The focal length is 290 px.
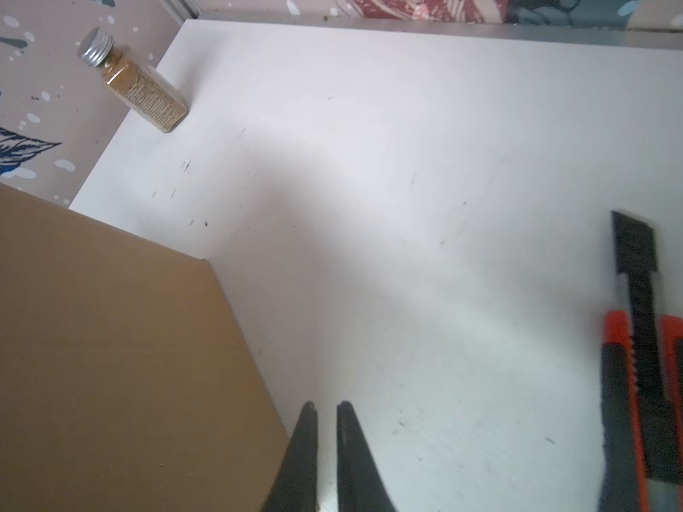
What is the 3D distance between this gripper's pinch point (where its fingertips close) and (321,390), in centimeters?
13.2

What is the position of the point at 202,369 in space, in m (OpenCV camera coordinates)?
(-0.094, 0.072, 0.189)

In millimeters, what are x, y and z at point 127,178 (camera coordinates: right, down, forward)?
(-323, -108, 414)

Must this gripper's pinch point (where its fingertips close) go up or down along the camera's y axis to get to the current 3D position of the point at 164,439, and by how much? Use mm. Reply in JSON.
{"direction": "down", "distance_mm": 36}

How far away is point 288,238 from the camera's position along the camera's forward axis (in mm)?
269

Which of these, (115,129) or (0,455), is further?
(115,129)

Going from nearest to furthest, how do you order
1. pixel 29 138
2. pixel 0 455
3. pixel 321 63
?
pixel 0 455, pixel 321 63, pixel 29 138

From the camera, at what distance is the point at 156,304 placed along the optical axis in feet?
0.636

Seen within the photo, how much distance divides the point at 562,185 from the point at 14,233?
326 millimetres

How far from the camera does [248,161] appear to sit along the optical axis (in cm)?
32.2

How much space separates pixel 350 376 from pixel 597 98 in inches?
9.89

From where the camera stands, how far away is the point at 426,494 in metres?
0.177

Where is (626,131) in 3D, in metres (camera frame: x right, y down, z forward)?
(0.183, -0.076, 0.194)

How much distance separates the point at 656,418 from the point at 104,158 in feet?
2.218

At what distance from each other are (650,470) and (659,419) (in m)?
0.022

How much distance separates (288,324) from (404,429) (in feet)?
0.372

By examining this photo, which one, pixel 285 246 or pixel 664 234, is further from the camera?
pixel 285 246

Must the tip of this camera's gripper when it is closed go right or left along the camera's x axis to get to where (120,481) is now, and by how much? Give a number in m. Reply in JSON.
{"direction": "left", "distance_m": 0.084}

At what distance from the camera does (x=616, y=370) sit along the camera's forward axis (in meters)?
0.156

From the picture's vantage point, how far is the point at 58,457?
0.332 feet

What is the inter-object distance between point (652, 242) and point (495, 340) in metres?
0.097

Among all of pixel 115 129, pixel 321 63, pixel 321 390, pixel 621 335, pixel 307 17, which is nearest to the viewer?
pixel 621 335

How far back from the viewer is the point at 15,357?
0.357 feet

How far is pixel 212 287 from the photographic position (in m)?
0.270

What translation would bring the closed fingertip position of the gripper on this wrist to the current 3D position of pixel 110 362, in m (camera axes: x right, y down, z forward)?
(-0.111, 0.001, 0.045)

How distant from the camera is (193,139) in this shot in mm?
375

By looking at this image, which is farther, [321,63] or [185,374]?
[321,63]
